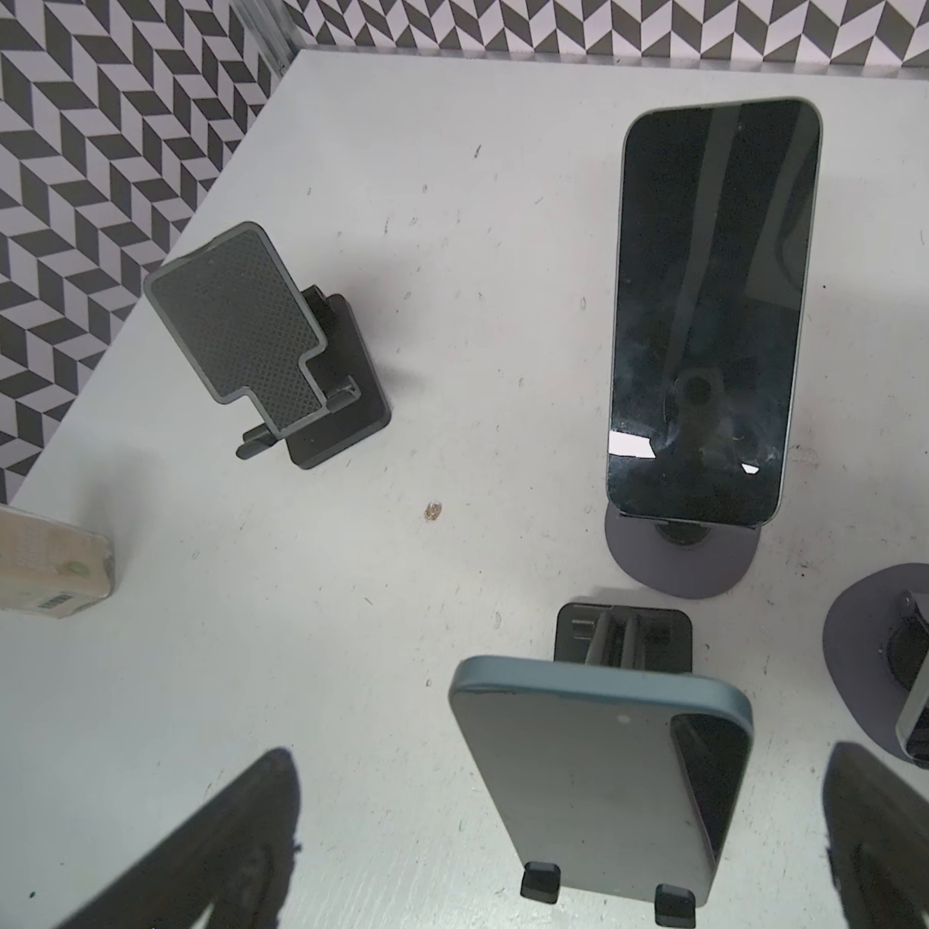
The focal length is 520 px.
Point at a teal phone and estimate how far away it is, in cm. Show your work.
Position in the image: (610, 752)
Opposite edges: (477, 767), (737, 794)
Size in the image = √((737 - 477)² + (794 - 767)²) = 261 px
True size ≈ 6.9 cm
Distance from the camera = focal length × true size / size in the image = 520 × 6.9 / 261 = 13.7 cm
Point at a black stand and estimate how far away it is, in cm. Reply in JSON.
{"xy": [351, 385], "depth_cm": 30.3}
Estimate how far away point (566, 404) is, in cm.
32.1
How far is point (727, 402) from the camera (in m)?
0.20
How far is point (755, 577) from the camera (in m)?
0.27
